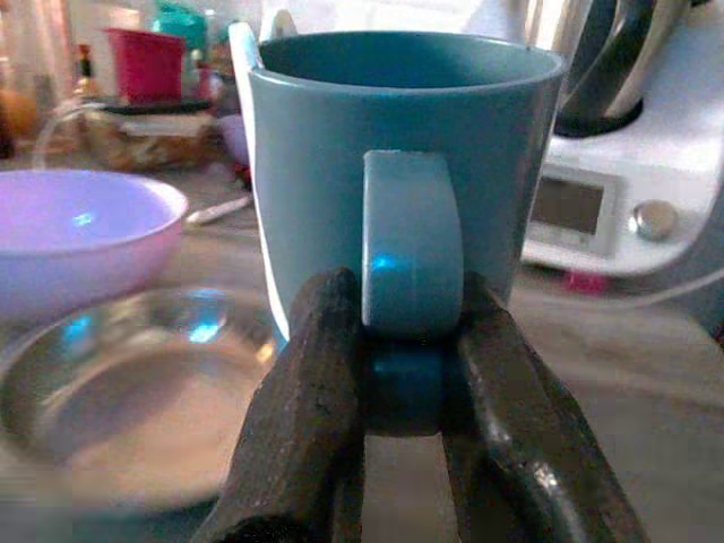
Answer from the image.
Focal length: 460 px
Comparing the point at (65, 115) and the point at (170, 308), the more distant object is the point at (65, 115).
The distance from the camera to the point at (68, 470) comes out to 17.7 centimeters.
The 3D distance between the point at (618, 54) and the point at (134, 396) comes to 43.9 centimeters.
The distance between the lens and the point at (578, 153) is 44.0 centimeters.
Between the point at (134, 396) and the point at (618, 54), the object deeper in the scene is the point at (618, 54).
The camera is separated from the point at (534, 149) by 10.3 centimeters.
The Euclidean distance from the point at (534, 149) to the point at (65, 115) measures 56.9 centimeters.
